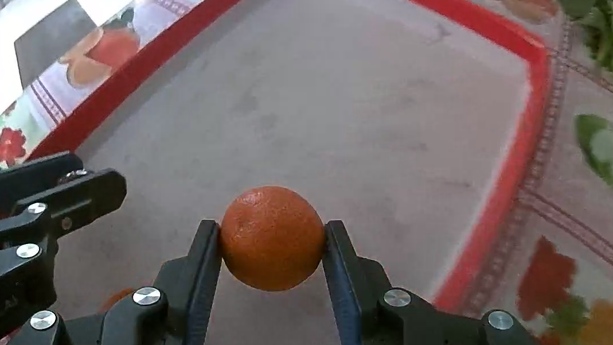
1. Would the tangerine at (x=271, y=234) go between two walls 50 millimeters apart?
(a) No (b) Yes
(b) Yes
